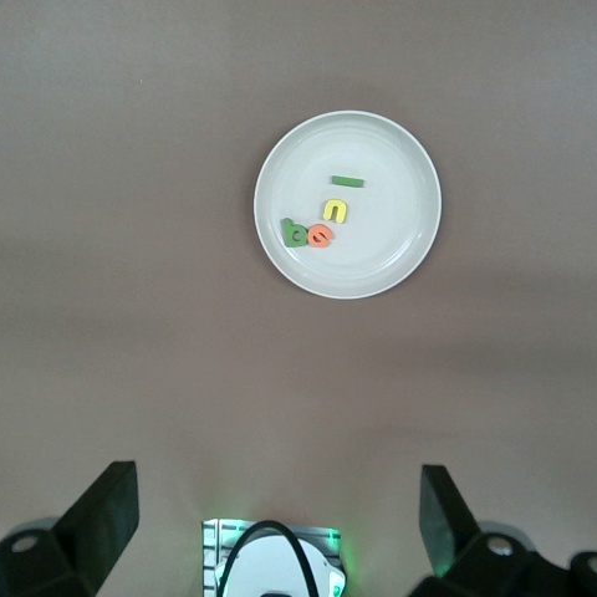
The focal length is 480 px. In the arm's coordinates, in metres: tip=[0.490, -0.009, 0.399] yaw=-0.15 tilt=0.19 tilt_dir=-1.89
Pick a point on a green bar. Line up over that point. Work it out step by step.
Green bar: at (343, 180)
Going straight down, the gripper lands at: (312, 249)
Error right in the image: about 0.034 m
Error up in the image: about 0.075 m
Image right, in the arm's axes = (cos(yaw), sin(yaw)) = (cos(-0.15), sin(-0.15)) = (0.989, -0.149)
Image up, in the arm's axes = (-sin(yaw), cos(yaw)) = (0.149, 0.989)
Move = error right * image right + error up * image up = 0.034 * (0.989, -0.149) + 0.075 * (0.149, 0.989) = (0.045, 0.069) m
Goal = tip + move = (0.490, -0.009) + (0.045, 0.069) = (0.535, 0.060) m
Distance to move = sqrt(0.045^2 + 0.069^2) = 0.082 m
Lined up to begin with (within 0.02 m)? 0.082 >= 0.02, so no
